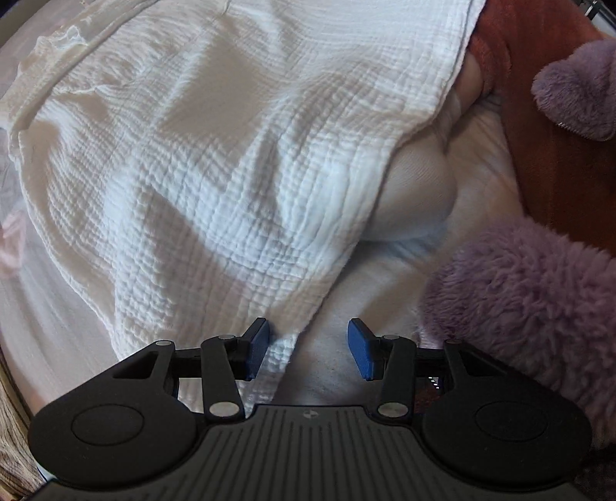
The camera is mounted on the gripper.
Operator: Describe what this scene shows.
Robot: A gripper with two blue-tipped fingers is positioned over a pile of fabrics on a pale surface. A large white cloth fills much of the view, with a plush purple item and reddish-brown fabric to the right. Part of something woven shows at the lower left edge.
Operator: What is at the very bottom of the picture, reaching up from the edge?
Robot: A black gripper with two fingers
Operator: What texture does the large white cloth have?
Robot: Crinkled, with fine ridges
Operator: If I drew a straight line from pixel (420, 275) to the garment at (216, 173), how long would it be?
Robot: The distance of pixel (420, 275) from the garment at (216, 173) is about 30.1 centimetres.
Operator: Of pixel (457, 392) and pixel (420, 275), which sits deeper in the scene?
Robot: Comparing how far pixel (457, 392) and pixel (420, 275) are from the camera, the farther is pixel (420, 275).
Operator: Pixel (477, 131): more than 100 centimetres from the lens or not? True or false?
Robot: false
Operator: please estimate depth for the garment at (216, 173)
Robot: The z-distance from the camera to the garment at (216, 173) is 29.9 centimetres.
